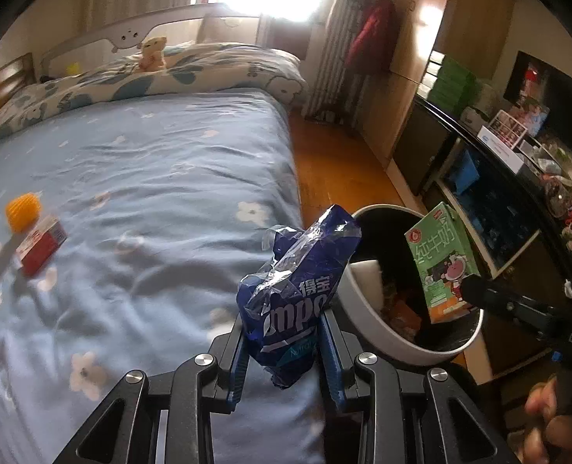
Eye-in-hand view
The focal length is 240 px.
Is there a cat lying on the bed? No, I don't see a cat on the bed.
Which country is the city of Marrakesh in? Morocco
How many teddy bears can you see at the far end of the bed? Just one
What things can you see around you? I can see a bed with a patterned sheet, a crumpled wrapper, a bin, a small teddy bear and a cluttered shelf.
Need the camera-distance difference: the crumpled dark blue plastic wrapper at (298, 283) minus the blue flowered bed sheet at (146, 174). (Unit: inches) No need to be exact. -10 in.
